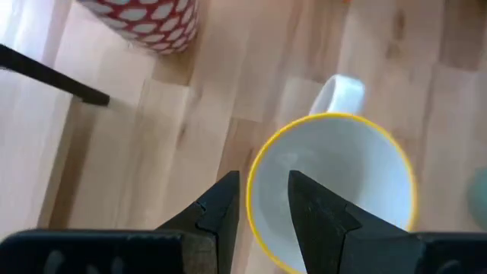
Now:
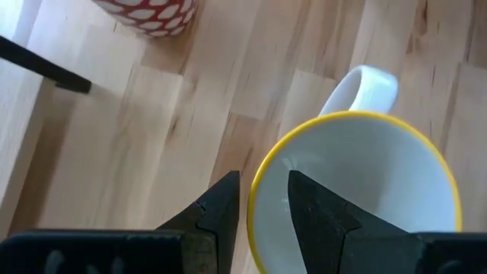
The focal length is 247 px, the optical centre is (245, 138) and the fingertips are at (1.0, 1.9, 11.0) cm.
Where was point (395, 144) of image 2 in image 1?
[367, 142]
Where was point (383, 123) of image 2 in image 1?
[355, 123]
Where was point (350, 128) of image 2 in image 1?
[328, 127]
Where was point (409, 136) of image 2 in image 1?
[377, 134]
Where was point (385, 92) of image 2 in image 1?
[355, 96]
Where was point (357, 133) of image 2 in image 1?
[335, 131]
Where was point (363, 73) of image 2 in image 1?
[337, 81]
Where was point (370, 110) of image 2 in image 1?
[343, 112]
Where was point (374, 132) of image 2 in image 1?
[348, 130]
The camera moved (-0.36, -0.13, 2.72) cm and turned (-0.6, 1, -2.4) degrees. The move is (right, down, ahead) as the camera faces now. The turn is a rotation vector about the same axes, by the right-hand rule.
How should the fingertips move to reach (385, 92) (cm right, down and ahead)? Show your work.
In image 1: (355, 96)
Lens distortion: small
With the camera's turn undone = (355, 96) rotated by (0.6, -1, 2.4) degrees = (352, 98)
Disparity in x = 352 - 385 = -33 px
Pixels from centre = 352 - 245 = 107 px
Depth = (focal length * move right - pixels from centre * move ahead) / disparity = (247 * (-0.36) - 107 * 2.72) / (-33) = (-88.92 - 291.04) / (-33) = -379.96 / (-33) = 11.5 cm
Right of the camera = (x - centre x) * depth / focal length = (385 - 245) * 11.5 / 247 = 6.5 cm
Down from the camera = (y - centre y) * depth / focal length = (92 - 138) * 11.5 / 247 = -2.1 cm
From the fingertips = (right, down, depth) - fingertips = (6.5, -2.1, 11.5) - (1.0, 1.9, 11.0) = (5.5, -4.0, 0.5) cm
Between the fingers? no
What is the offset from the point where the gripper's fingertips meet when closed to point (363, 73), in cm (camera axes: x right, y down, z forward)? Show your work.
In image 1: (337, 81)
Lens distortion: small
With the camera's turn undone = (337, 81) rotated by (0.6, -1, 2.4) degrees = (335, 82)
Disparity in x = 335 - 363 = -28 px
Pixels from centre = 335 - 245 = 90 px
Depth = (focal length * move right - pixels from centre * move ahead) / disparity = (247 * (-0.36) - 90 * 2.72) / (-28) = (-88.92 - 244.8) / (-28) = -333.72 / (-28) = 11.9 cm
Right of the camera = (x - centre x) * depth / focal length = (363 - 245) * 11.9 / 247 = 5.7 cm
Down from the camera = (y - centre y) * depth / focal length = (73 - 138) * 11.9 / 247 = -3.1 cm
From the fingertips = (right, down, depth) - fingertips = (5.7, -3.1, 11.9) - (1.0, 1.9, 11.0) = (4.7, -5.0, 0.9) cm
Between the fingers? no
